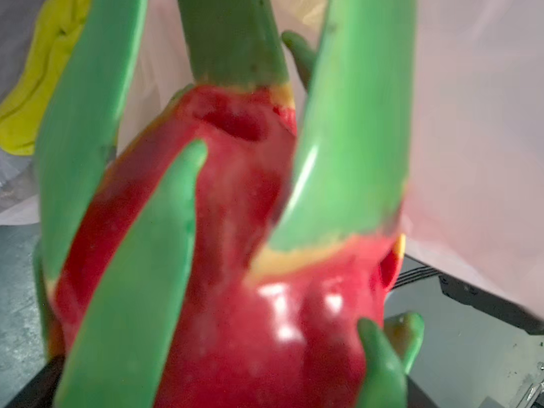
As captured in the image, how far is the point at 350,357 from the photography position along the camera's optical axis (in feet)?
0.24

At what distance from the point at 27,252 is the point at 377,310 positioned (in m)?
0.17

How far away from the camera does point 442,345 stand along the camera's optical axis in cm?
41.7

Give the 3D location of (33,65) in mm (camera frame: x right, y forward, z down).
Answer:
(-94, 116, -51)

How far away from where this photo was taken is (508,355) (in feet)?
1.71

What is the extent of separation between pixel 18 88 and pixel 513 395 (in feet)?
2.30

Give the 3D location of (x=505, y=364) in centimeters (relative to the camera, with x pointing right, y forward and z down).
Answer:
(30.4, 52.3, 19.9)

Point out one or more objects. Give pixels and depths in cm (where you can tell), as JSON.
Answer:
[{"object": "yellow fruit", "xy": [47, 66], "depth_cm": 11.4}, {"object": "pink-red dragon fruit", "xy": [245, 313]}]

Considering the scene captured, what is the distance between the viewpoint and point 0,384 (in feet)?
0.55

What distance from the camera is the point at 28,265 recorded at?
16.1 centimetres

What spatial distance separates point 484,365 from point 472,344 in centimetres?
5.6

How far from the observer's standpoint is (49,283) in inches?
2.52

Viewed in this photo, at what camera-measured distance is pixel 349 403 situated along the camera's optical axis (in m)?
0.07

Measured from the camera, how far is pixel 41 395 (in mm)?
71
